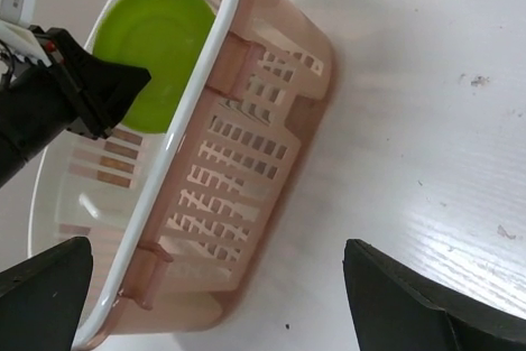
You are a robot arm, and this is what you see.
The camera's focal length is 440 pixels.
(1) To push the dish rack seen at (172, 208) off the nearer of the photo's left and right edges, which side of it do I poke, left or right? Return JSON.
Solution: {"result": "right"}
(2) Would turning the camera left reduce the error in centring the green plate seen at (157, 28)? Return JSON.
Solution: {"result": "yes"}
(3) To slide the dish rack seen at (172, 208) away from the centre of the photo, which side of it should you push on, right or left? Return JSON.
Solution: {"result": "right"}
